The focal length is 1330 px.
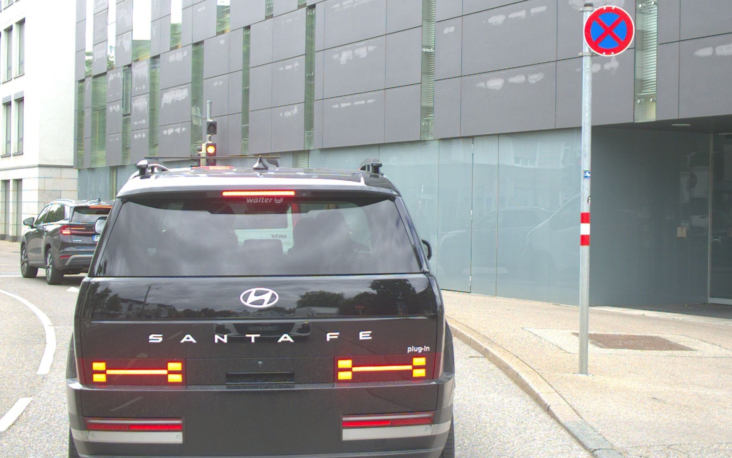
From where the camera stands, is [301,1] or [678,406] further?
[301,1]

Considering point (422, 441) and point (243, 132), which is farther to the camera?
point (243, 132)

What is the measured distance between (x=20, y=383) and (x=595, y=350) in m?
5.62

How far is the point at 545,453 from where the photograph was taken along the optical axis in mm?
8266

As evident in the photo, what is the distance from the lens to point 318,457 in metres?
5.97

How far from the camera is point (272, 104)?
1280 inches

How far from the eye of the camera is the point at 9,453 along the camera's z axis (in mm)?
8365

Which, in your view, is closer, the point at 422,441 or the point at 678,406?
the point at 422,441

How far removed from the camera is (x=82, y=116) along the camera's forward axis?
5542 centimetres

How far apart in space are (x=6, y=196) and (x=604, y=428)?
58764 millimetres

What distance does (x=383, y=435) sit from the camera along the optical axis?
5833 mm

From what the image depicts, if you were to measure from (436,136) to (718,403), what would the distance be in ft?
50.5

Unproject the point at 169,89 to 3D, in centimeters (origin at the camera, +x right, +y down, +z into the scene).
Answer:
(-604, -426, 4088)

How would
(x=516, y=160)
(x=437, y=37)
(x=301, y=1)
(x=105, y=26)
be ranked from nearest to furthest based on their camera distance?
1. (x=516, y=160)
2. (x=437, y=37)
3. (x=301, y=1)
4. (x=105, y=26)

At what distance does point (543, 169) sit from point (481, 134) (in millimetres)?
1903

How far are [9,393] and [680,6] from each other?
37.4ft

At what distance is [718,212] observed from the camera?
71.0 feet

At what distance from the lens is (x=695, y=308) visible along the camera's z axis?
20697 millimetres

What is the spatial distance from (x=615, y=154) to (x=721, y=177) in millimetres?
2039

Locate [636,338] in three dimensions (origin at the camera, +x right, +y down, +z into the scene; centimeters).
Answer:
(301, 120, 1483)

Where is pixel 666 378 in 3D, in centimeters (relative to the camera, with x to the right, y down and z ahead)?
(254, 126, 1129)

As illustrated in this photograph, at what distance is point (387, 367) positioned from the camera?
19.3ft

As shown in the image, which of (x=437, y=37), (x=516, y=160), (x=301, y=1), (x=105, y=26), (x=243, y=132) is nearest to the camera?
(x=516, y=160)
